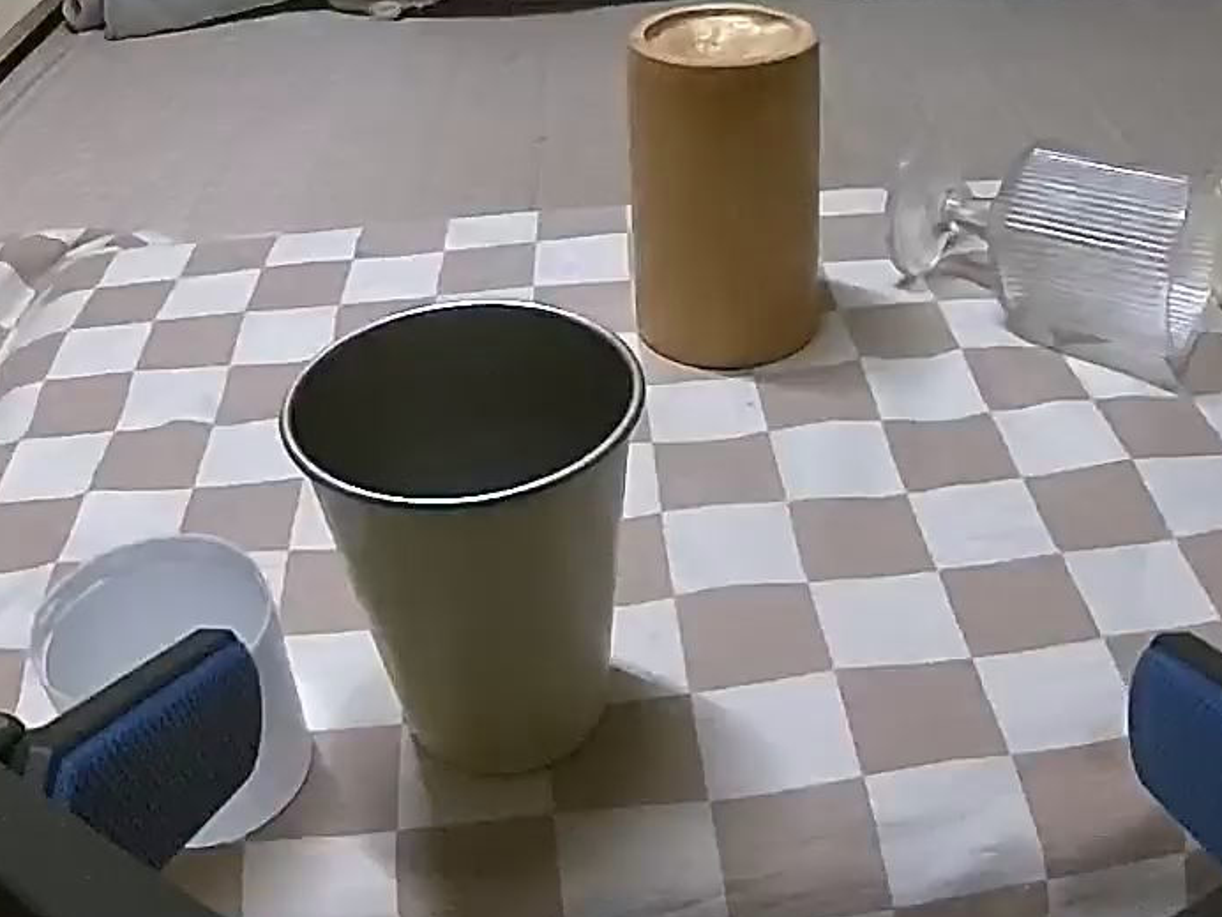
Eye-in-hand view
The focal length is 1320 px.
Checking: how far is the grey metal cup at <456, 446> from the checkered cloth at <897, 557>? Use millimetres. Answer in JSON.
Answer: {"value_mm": 142}
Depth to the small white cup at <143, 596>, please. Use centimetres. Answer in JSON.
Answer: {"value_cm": 31.9}
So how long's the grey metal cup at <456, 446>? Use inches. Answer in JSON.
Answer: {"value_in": 4.4}
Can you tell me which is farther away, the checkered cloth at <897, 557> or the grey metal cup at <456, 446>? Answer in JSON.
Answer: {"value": "checkered cloth"}
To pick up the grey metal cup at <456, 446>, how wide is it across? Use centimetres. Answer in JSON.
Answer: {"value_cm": 6.6}
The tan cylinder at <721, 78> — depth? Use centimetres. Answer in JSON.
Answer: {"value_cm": 43.0}
